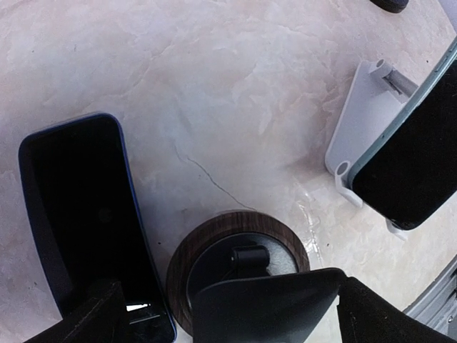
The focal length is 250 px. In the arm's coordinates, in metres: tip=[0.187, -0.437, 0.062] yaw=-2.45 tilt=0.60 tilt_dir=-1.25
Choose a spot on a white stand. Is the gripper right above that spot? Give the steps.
White stand: at (380, 91)
Where the gripper would land: (232, 296)
Error right in the image ≈ 0.142 m
Error up in the image ≈ 0.125 m
Image right, in the arm's axes = (cos(yaw), sin(yaw)) = (cos(-2.45), sin(-2.45)) = (-0.770, -0.638)
Image up, in the arm's axes = (-sin(yaw), cos(yaw)) = (0.638, -0.770)
Move = error right × image right + error up × image up = 0.142 × (-0.770, -0.638) + 0.125 × (0.638, -0.770) = (-0.030, -0.187) m
Target = tip + move = (0.187, -0.437) + (-0.030, -0.187) = (0.157, -0.624) m
Length of the move = √((-0.030)² + (-0.187)²) = 0.189 m
Lined up (within 0.02 m)? 0.189 ≥ 0.02, so no
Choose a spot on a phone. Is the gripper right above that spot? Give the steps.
Phone: at (83, 211)
Where the gripper would land: (232, 296)
Error right in the image ≈ -0.074 m
Error up in the image ≈ 0.034 m
Image right, in the arm's axes = (cos(yaw), sin(yaw)) = (cos(-2.45), sin(-2.45)) = (-0.770, -0.638)
Image up, in the arm's axes = (-sin(yaw), cos(yaw)) = (0.638, -0.770)
Move = error right × image right + error up × image up = -0.074 × (-0.770, -0.638) + 0.034 × (0.638, -0.770) = (0.079, 0.021) m
Target = tip + move = (0.187, -0.437) + (0.079, 0.021) = (0.266, -0.416) m
Length of the move = √(0.079² + 0.021²) = 0.082 m
Lined up (within 0.02 m)? 0.082 ≥ 0.02, so no
